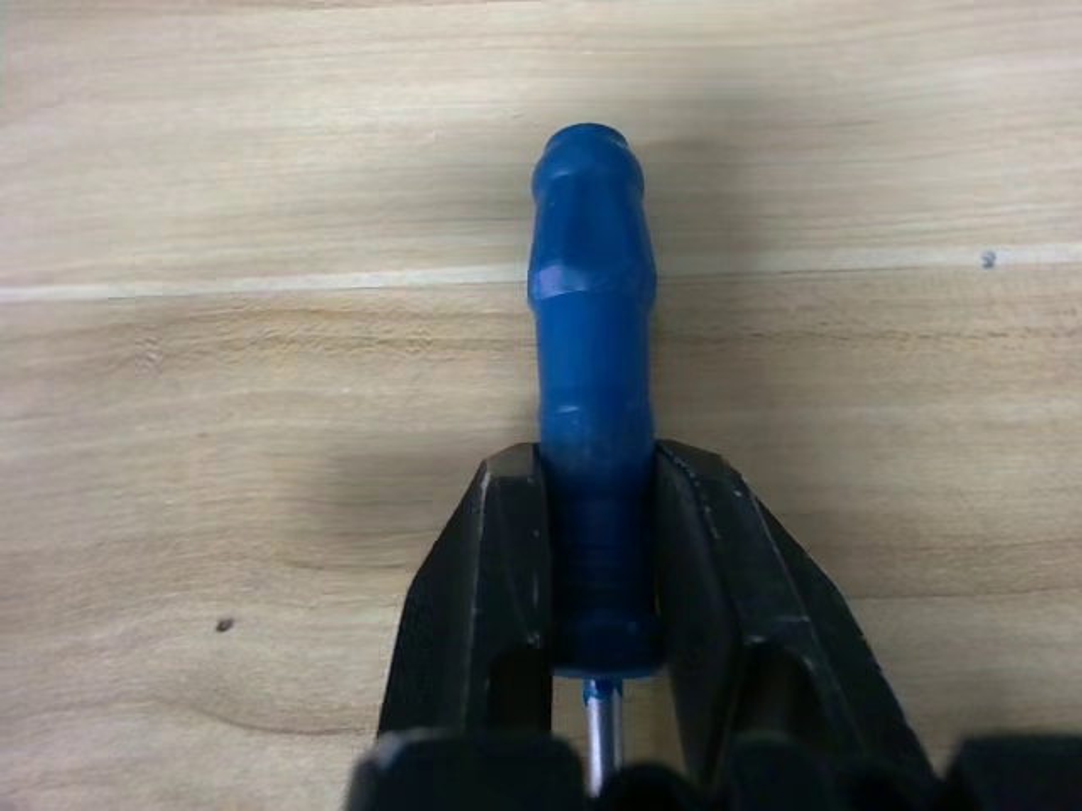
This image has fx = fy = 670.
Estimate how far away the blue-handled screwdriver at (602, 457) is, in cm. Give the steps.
Actual span ≈ 1.5 cm
Edges: (542, 458), (652, 457)
Span in pixels = √((652 - 542)² + (458 - 457)²) = 110 px
Depth = focal length · actual span / span in pixels = 670 · 1.5 / 110 = 9.1 cm
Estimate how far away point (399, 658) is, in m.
0.066
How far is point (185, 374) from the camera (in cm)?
12.1
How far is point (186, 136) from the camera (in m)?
0.140
